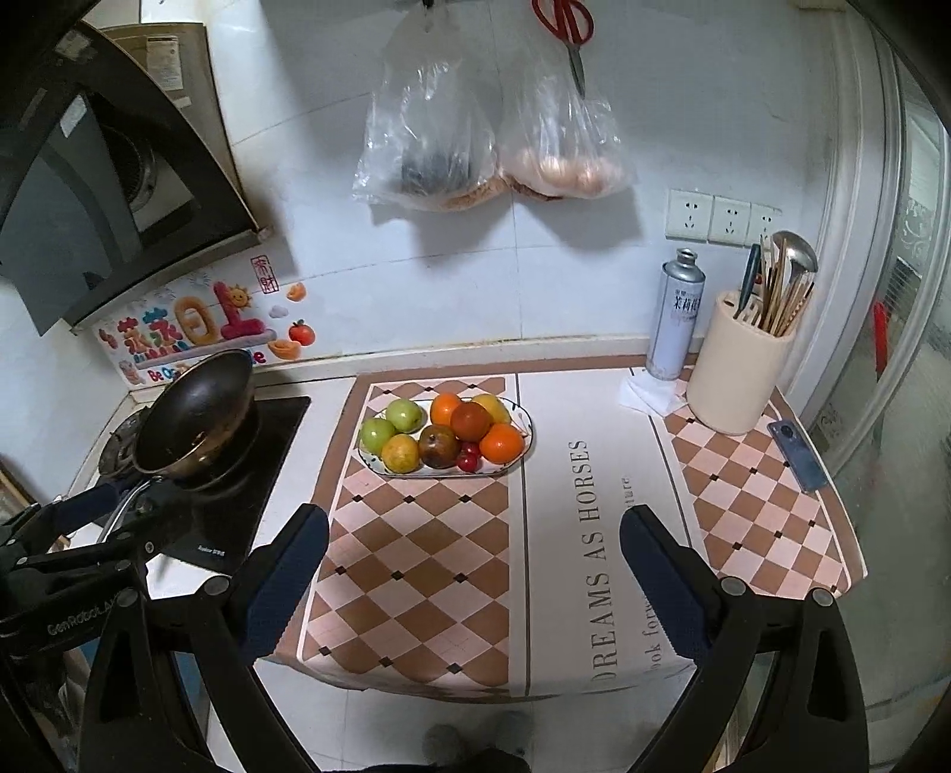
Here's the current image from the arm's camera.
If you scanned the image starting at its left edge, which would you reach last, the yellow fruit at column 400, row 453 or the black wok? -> the yellow fruit
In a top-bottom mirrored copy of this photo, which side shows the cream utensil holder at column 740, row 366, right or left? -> right
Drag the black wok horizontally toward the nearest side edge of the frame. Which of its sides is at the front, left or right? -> left
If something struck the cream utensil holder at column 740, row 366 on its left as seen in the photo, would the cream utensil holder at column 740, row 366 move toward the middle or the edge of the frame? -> the edge
